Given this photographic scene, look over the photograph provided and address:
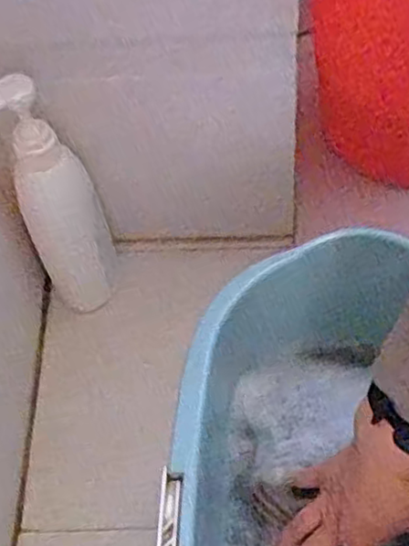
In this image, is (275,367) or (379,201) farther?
(379,201)

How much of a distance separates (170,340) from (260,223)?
6.21 inches

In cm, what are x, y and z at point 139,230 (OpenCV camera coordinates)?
(-6.5, -3.9, 70.8)

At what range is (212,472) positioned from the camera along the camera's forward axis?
0.514m

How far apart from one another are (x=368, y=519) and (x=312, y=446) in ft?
0.307

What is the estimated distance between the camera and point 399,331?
38.7 centimetres

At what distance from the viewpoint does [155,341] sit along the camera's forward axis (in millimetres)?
697

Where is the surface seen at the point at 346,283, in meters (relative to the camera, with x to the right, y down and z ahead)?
(0.111, 0.008, 0.527)

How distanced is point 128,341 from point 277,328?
8.40 inches

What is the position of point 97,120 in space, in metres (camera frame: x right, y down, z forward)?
(-0.089, -0.124, 0.610)

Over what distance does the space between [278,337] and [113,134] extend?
235mm

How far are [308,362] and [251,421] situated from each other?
2.79 inches

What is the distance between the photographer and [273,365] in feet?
1.795

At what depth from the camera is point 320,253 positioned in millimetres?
502

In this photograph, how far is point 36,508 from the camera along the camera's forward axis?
581mm

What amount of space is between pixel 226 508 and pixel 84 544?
0.141 metres

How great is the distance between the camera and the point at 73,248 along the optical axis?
645mm

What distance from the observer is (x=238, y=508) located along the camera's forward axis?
499 millimetres

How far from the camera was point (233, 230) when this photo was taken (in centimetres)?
72.9
